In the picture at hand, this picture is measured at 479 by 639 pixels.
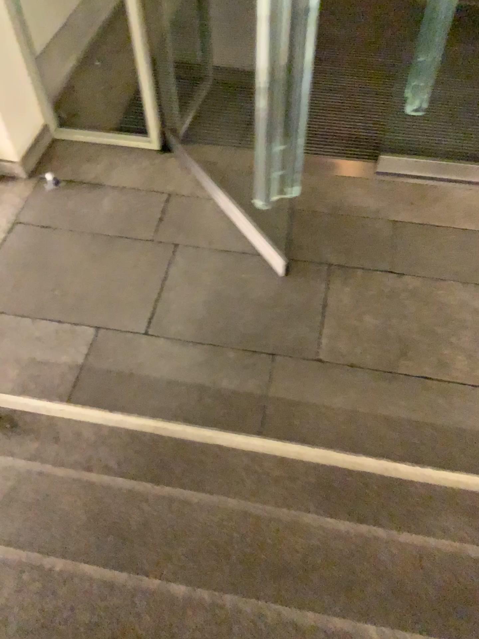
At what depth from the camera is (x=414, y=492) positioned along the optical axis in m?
1.81

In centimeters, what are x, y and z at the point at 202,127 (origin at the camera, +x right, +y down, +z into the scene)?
(-22, -114, 328)

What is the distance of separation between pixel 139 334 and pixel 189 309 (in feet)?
0.83

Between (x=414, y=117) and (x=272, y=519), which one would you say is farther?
(x=414, y=117)

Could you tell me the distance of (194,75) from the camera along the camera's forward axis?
3.58 metres

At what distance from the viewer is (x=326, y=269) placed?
259 cm

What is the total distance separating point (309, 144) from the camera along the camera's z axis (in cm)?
315

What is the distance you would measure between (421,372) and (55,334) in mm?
1603

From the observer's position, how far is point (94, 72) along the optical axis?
12.1 feet

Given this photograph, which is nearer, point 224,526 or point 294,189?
point 224,526

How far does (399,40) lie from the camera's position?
12.7 feet

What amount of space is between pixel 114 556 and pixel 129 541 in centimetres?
6

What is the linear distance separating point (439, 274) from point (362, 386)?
76 cm

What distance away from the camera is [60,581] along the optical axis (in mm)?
1349

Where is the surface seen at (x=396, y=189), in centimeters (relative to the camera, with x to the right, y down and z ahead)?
(87, -67, 292)

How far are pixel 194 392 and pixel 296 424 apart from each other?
439mm

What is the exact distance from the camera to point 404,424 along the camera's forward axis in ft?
6.90

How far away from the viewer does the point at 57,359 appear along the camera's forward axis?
7.53ft

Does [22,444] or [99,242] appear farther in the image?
[99,242]

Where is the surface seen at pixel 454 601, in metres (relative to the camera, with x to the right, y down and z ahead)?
(0.58, 0.78, 1.45)

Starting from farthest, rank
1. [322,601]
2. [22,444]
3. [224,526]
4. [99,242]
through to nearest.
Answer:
[99,242] > [22,444] > [224,526] > [322,601]

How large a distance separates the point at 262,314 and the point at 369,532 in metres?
1.11

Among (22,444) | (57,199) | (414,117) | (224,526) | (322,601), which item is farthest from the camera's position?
(414,117)
